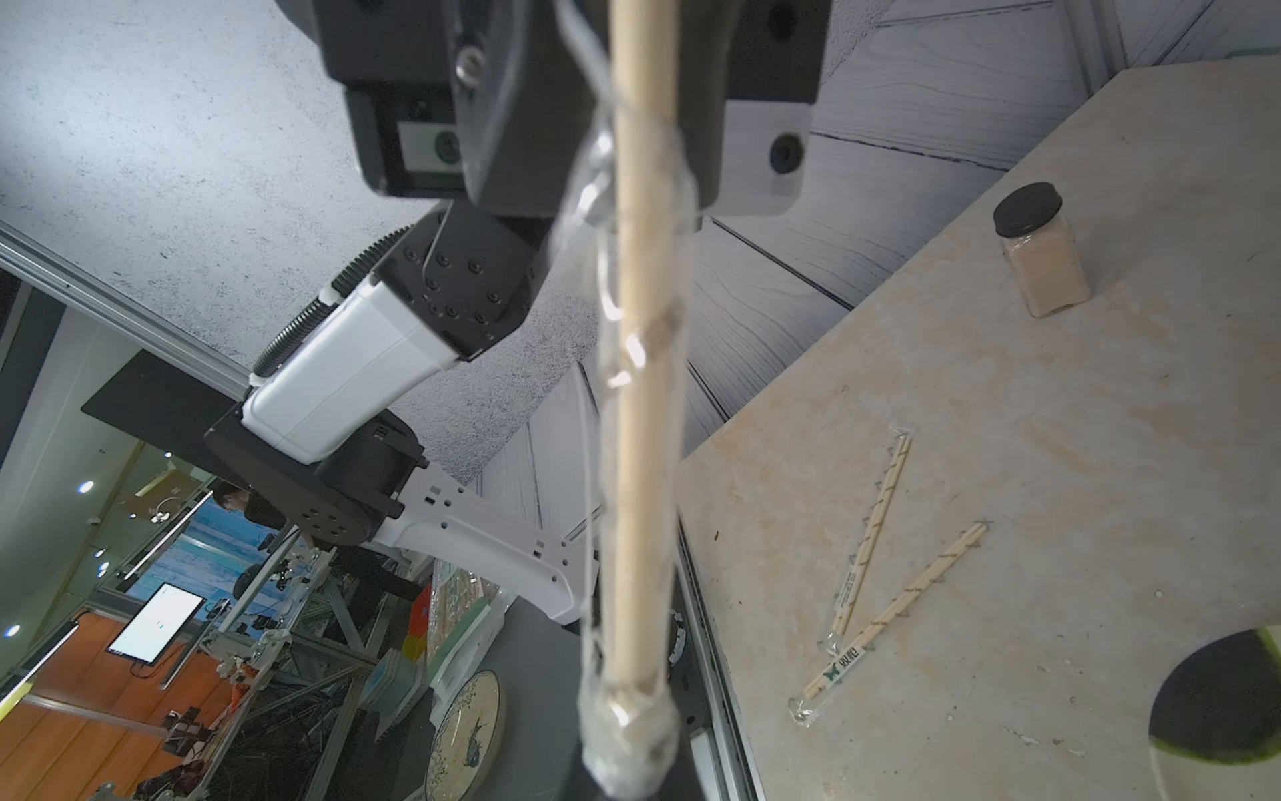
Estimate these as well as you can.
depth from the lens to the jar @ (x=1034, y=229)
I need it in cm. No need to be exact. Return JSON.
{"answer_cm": 36}
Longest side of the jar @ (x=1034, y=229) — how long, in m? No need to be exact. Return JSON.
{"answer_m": 0.11}
